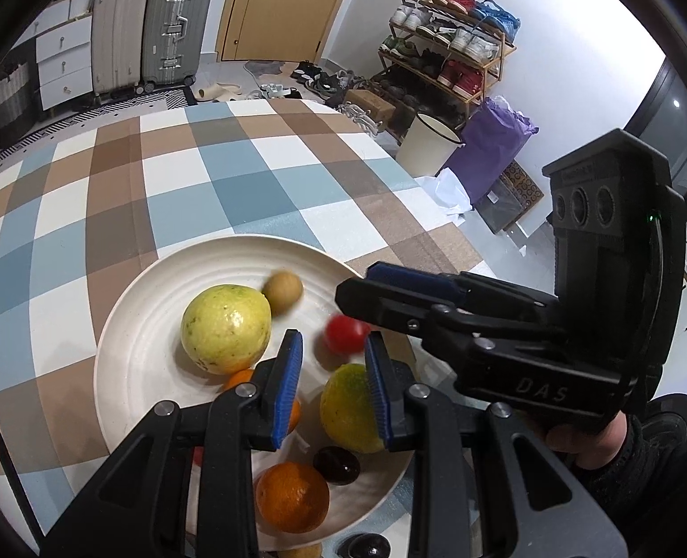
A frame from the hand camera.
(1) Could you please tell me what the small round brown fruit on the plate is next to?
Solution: The small round brown fruit is next to a larger speckled yellow-green fruit.
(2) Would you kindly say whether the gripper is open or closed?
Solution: The gripper is open.
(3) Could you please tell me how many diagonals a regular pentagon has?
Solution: A regular pentagon has five diagonals.
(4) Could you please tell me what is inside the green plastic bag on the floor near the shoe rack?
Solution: The bag near the shoe rack is actually purple rather than green, and its contents can't be seen.
(5) how far away is the dark plum seen at (337,465) from the camera in this shot
Answer in mm. Digits only.
Solution: 135
